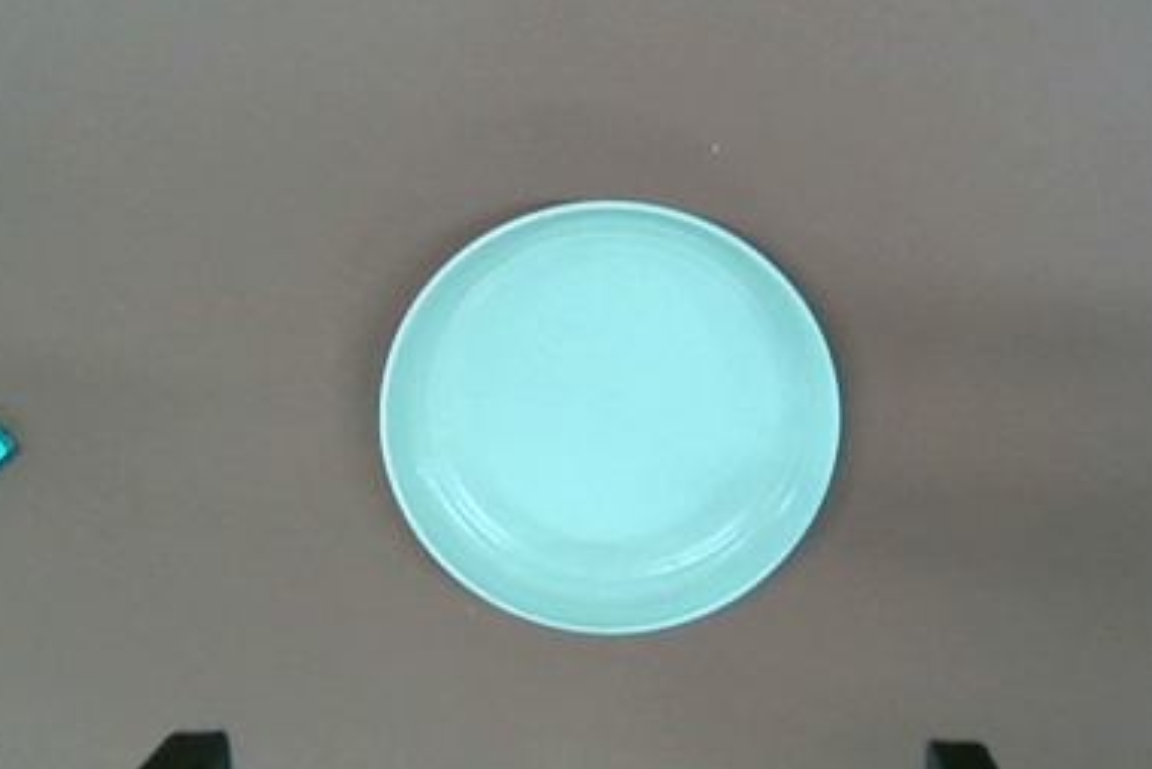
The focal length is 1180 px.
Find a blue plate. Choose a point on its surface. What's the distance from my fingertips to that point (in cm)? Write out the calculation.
Where the fingertips would meet: at (589, 767), depth ≈ 16.4 cm
Blue plate: at (609, 381), depth ≈ 52.8 cm
Forward = object depth − fingertip depth = 52.8 − 16.4 = 36.4 cm
Right of the fingertips ≈ -1.5 cm
Down from the fingertips ≈ -4.1 cm
Straight-line distance = √(forward² + right² + down²) = √(36.4² + (-1.5)² + (-4.1)²) = 36.7 cm
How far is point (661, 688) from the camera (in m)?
0.574
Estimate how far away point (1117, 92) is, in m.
0.499
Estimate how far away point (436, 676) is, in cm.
57.0
